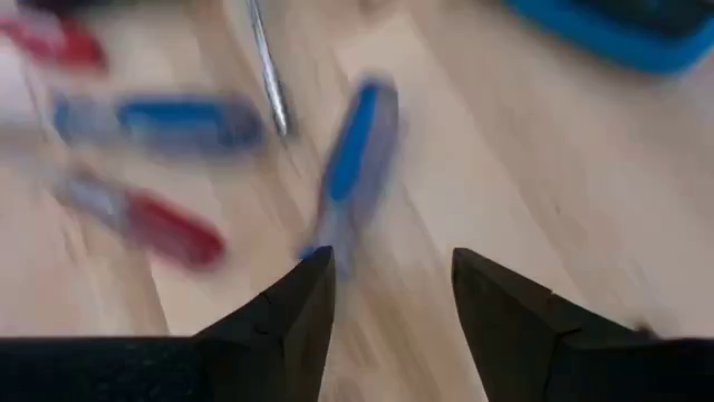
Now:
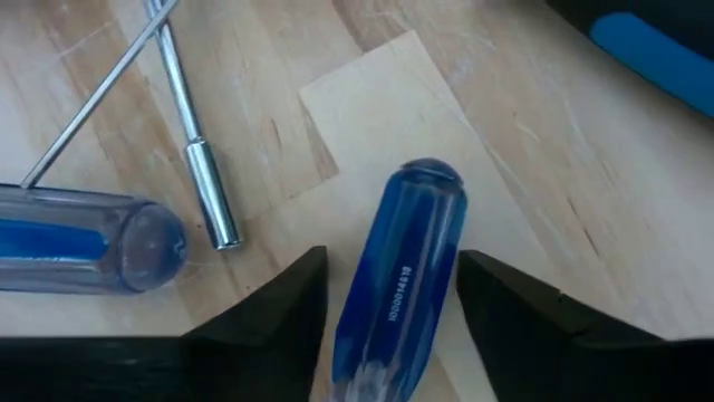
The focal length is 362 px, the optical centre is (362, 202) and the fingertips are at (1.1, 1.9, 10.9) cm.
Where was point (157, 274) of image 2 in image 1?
[244, 139]
